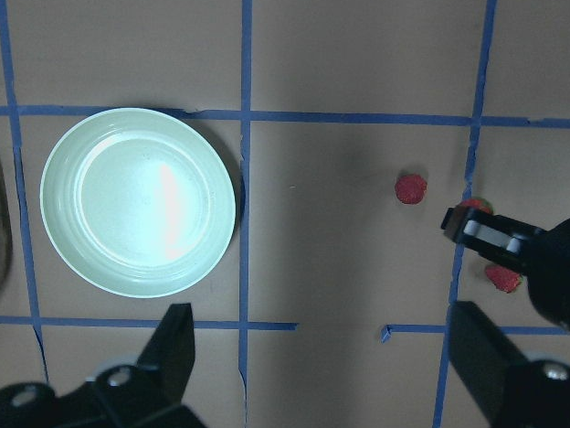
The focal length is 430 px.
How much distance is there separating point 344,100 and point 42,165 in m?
0.318

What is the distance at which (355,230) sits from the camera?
46.3 cm

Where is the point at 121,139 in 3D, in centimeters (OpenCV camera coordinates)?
(-16.5, -7.5, 43.2)

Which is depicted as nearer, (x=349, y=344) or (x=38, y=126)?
(x=38, y=126)

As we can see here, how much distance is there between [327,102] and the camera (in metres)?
0.429

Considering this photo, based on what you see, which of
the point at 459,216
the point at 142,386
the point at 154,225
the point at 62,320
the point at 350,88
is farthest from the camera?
the point at 62,320

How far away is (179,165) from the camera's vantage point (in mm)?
440

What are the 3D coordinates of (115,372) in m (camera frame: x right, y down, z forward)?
(-0.041, 0.038, 0.103)

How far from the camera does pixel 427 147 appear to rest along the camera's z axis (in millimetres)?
440

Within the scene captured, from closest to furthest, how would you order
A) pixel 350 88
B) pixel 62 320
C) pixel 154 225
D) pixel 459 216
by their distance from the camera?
pixel 459 216 → pixel 350 88 → pixel 154 225 → pixel 62 320

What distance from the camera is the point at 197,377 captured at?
50.7 centimetres

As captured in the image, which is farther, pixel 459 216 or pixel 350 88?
pixel 350 88

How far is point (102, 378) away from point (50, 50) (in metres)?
0.417

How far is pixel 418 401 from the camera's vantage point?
0.517 meters

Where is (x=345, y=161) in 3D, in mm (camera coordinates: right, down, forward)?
(63, -55, 444)

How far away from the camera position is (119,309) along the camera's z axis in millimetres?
485

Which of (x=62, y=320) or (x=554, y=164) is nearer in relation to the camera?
(x=554, y=164)

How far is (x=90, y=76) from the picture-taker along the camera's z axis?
42.3cm

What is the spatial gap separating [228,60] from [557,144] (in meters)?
0.348

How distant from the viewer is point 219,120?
433mm

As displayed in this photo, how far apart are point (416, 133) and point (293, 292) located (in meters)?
0.215

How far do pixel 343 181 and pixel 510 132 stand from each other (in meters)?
0.178

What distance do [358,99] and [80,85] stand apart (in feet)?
0.908
